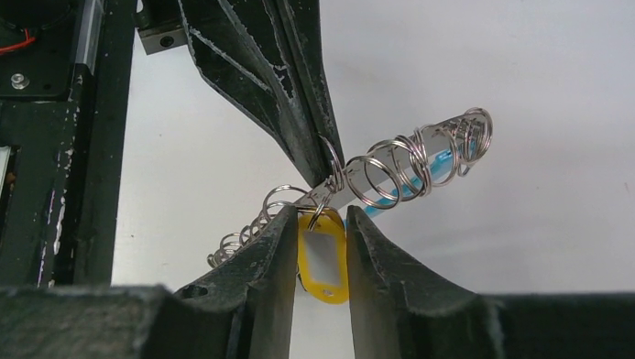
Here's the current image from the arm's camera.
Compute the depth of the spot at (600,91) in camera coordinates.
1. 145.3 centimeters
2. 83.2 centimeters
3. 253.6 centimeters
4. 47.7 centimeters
4.
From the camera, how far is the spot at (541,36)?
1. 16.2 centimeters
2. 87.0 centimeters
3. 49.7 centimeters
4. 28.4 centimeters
3.
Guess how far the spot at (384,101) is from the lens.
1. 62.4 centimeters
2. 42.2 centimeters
2.
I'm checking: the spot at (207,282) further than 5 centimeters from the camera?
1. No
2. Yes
2.
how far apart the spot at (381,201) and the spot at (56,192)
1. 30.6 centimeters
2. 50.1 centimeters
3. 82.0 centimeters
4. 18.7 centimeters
1.
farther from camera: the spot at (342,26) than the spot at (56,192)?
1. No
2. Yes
2.
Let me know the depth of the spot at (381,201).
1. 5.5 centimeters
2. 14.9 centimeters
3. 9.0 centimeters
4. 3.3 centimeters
2.
